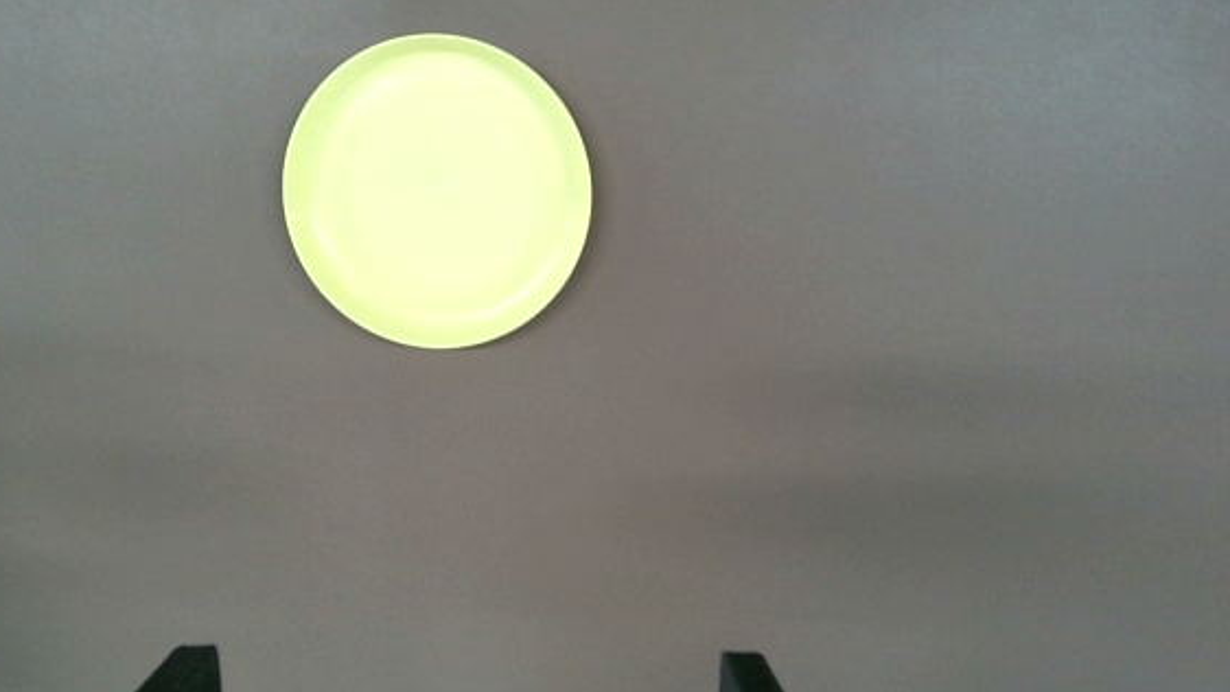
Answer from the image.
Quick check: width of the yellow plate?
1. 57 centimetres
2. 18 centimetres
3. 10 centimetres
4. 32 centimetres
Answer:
2
